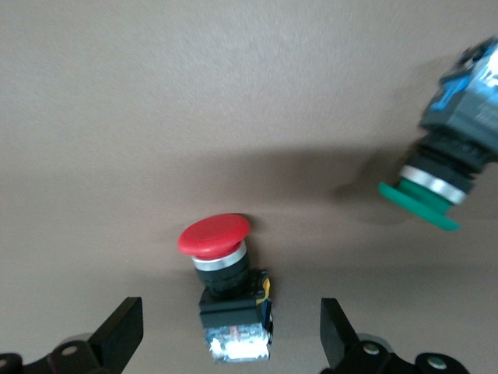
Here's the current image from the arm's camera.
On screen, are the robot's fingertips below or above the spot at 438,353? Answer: Above.
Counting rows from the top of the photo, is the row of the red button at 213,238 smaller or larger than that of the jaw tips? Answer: Smaller.
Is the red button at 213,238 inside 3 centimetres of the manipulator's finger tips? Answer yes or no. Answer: No.
